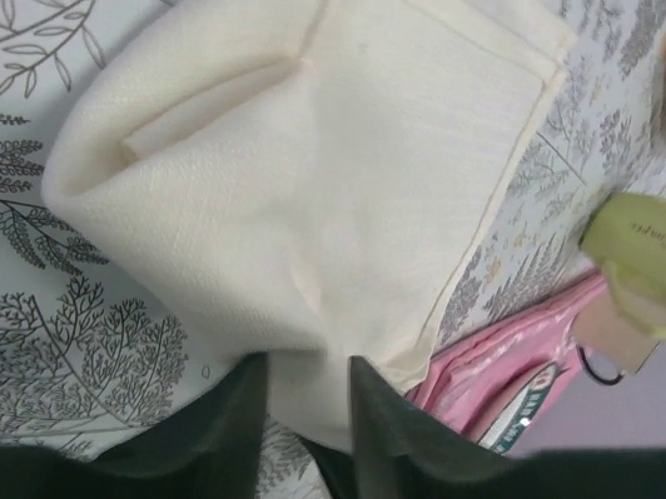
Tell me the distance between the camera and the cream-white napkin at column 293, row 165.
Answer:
About 143 mm from the camera.
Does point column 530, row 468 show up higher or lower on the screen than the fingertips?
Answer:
Point column 530, row 468 is lower in the picture.
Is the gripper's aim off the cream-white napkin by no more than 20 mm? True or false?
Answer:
false
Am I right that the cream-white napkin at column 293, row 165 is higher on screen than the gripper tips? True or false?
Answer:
True.
